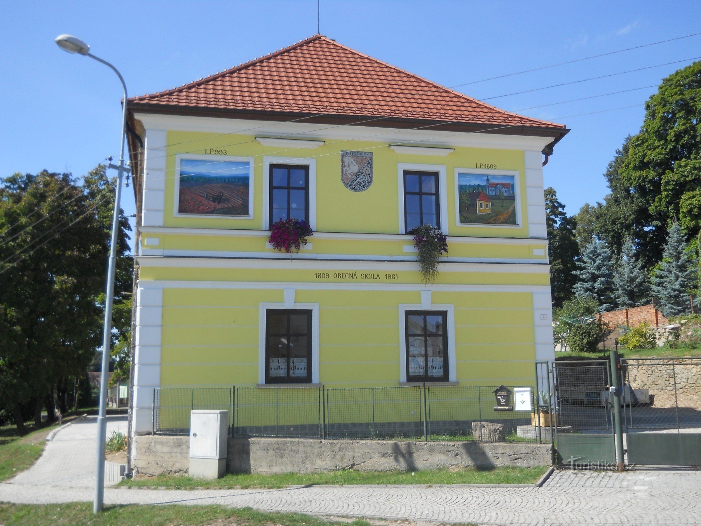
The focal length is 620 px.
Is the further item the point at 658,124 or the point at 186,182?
the point at 658,124

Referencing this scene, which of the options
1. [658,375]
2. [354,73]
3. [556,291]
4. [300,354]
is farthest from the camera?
[556,291]

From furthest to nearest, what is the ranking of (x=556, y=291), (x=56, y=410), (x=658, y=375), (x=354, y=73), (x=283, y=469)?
(x=556, y=291) → (x=56, y=410) → (x=658, y=375) → (x=354, y=73) → (x=283, y=469)

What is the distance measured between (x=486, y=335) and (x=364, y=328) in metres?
3.03

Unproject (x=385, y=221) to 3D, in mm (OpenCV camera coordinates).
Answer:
(854, -1019, 15297)

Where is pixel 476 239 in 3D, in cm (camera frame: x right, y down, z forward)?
(313, -58, 1540)

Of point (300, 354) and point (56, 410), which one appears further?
point (56, 410)

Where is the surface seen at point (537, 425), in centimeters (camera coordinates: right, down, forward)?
(379, 328, 1250)

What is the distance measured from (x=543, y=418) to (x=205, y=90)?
1113 cm

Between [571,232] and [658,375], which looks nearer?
[658,375]

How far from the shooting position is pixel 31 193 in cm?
2844

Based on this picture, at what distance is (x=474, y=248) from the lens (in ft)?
50.7

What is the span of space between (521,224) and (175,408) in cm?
947

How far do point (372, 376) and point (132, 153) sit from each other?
9.39 meters

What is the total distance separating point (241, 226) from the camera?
48.1 feet

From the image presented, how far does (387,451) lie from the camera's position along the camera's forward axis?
1188cm

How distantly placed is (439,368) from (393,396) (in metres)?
1.36

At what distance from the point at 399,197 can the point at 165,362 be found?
268 inches

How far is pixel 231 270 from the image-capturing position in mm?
14367

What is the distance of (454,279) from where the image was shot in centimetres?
1523

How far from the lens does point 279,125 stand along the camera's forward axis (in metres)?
15.1

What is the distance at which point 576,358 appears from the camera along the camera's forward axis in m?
27.1

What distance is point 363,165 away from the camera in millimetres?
15430
